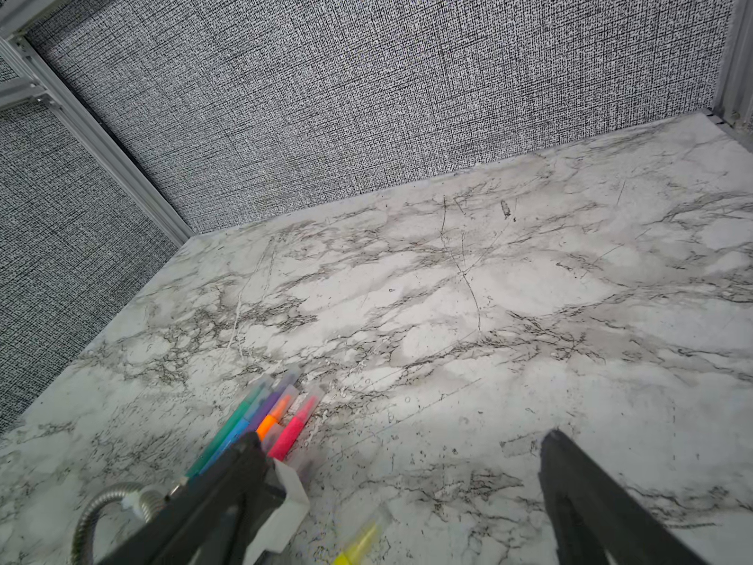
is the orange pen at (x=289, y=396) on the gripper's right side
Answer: Nope.
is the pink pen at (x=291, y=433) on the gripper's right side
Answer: Nope.
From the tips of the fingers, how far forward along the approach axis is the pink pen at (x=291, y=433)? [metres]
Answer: 0.158 m.
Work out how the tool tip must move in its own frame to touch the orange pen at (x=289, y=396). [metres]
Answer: Left by 0.134 m, down by 0.189 m, forward by 0.201 m.
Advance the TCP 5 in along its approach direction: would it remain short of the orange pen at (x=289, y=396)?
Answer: Yep.
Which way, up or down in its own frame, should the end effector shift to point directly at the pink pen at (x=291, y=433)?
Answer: Down.
